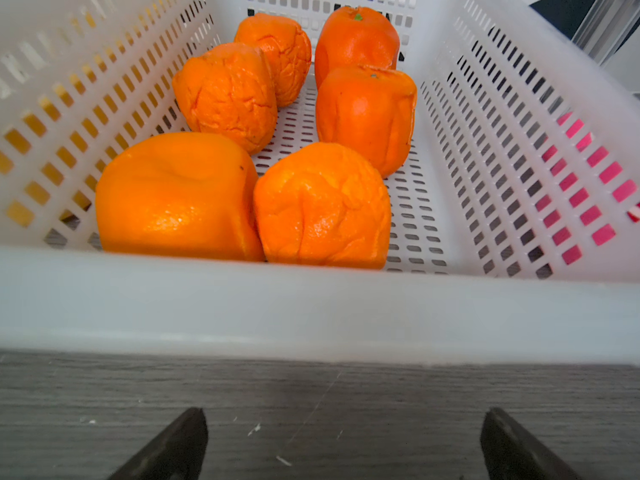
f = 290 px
### The small round orange at <223, 82> is to the right of the end effector, true?
No.

### In the camera on the hand, the small round orange at <223, 82> is how much up or down from the gripper center line (metres)? Digits only. Count down as positive.
-0.10

### How far do I need to slide sideways to line up with the white basket at <64, 70> (metres)? Digits only. Positive means left.
0.13

### How far must I push the gripper forward so the fingertips line up with the small round orange at <223, 82> (metres)? Digits only.
0.13

